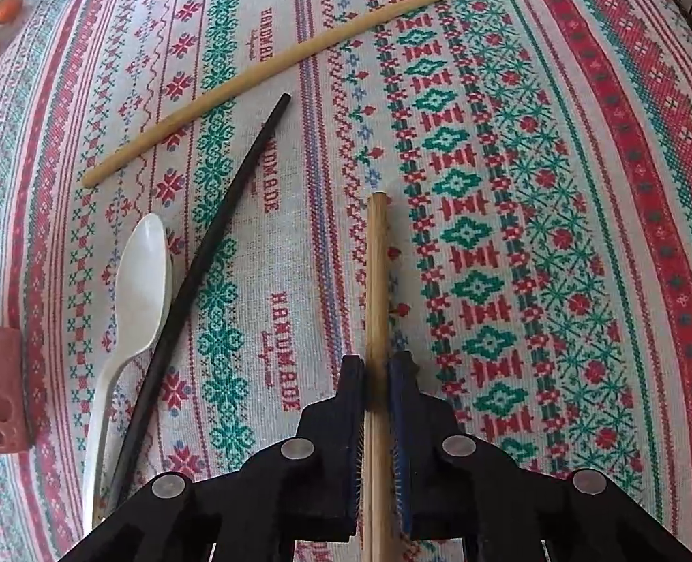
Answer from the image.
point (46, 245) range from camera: 18.6 cm
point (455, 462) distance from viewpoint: 7.6 cm
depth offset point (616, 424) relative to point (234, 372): -3.9 cm
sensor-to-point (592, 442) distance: 10.8 cm
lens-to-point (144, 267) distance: 14.6 cm
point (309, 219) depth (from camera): 14.7 cm
